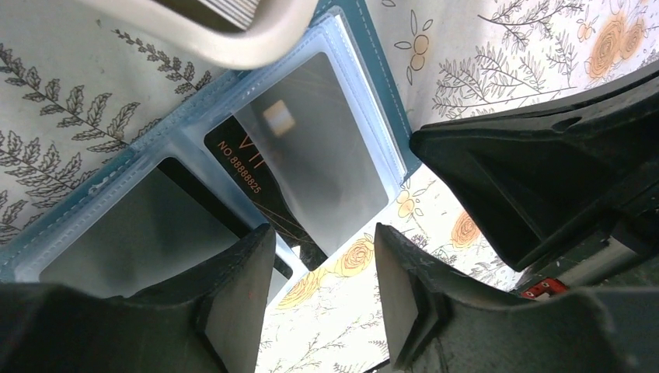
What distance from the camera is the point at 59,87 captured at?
9.6 cm

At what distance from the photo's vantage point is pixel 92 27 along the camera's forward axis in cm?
9.5

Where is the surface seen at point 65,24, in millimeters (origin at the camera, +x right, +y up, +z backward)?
(-74, 46, -92)

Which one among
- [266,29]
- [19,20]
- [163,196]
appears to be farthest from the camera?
[163,196]

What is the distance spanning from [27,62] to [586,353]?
13.3 cm

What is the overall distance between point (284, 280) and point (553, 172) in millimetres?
124

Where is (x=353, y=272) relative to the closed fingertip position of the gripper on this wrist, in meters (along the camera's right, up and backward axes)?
(0.016, -0.031, -0.052)

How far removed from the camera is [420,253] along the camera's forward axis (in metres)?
0.105

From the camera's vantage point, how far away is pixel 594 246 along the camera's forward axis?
10.4 cm

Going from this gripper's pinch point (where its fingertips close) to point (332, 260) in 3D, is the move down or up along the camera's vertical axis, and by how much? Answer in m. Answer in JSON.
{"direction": "down", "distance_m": 0.021}

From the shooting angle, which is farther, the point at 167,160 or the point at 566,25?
the point at 566,25

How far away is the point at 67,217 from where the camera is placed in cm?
10.7

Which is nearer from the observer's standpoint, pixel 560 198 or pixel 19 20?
pixel 19 20

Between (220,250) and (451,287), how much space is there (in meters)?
0.094

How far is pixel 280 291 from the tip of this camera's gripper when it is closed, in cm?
4.4

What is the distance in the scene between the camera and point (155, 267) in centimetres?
12.4

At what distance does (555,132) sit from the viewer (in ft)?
0.355

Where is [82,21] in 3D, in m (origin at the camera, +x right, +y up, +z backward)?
(-0.070, 0.048, -0.094)

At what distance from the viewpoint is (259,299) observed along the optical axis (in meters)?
0.112

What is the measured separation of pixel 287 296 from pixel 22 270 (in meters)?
0.110

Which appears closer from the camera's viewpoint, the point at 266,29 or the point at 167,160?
the point at 266,29

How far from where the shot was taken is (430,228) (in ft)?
0.740

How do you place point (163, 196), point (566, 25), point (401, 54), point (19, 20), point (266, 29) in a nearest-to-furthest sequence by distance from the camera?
1. point (266, 29)
2. point (19, 20)
3. point (163, 196)
4. point (401, 54)
5. point (566, 25)

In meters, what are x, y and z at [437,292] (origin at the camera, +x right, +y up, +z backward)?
(0.023, -0.022, -0.071)

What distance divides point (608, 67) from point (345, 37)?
26.3cm

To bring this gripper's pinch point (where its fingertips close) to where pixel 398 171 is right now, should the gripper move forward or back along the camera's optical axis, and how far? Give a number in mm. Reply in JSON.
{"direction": "forward", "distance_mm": 24}

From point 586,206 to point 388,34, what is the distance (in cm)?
10.2
